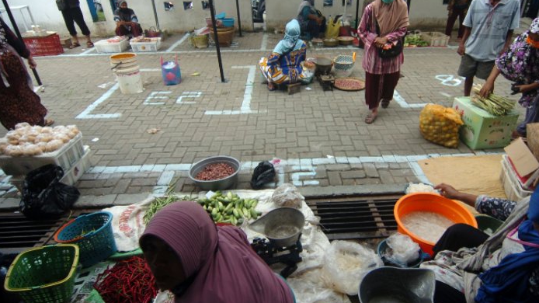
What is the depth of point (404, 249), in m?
2.727
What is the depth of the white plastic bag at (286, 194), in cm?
363.3
